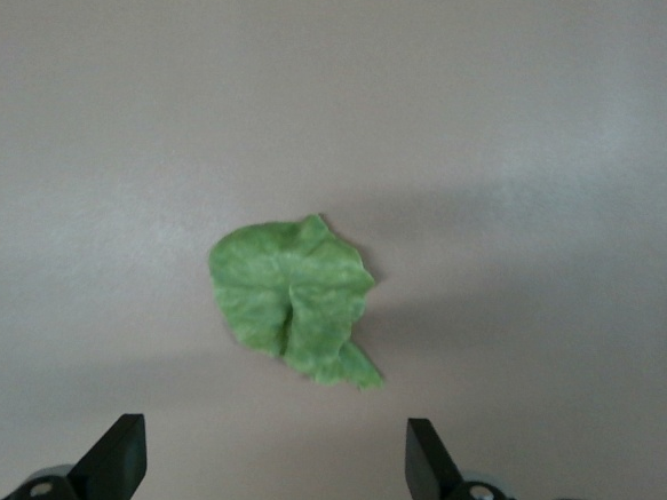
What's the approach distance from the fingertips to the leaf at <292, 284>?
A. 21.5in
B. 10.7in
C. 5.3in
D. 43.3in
C
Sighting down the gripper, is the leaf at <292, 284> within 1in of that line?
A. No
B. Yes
A
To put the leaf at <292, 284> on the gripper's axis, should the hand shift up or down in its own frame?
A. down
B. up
B
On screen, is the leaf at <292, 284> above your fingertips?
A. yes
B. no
A
